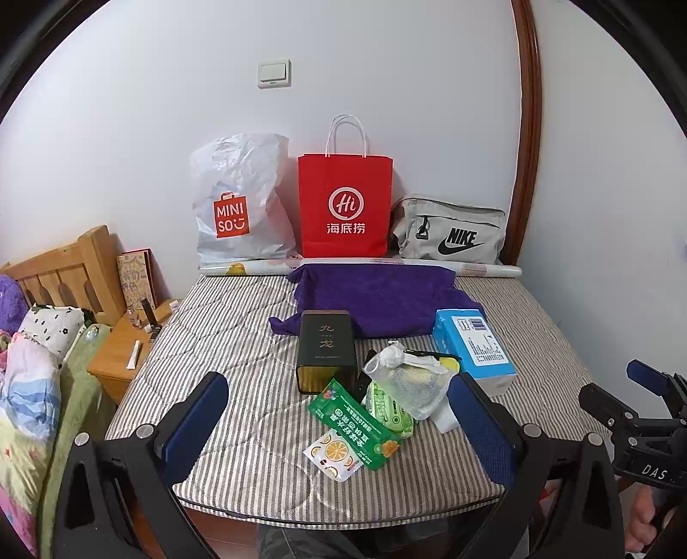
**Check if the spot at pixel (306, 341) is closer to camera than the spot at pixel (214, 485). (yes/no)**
no

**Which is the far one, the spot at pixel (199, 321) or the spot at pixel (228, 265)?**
spot at pixel (228, 265)

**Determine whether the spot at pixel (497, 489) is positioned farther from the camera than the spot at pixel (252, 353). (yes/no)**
no

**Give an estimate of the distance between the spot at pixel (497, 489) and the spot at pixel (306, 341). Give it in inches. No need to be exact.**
13

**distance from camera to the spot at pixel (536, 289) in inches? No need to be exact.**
28

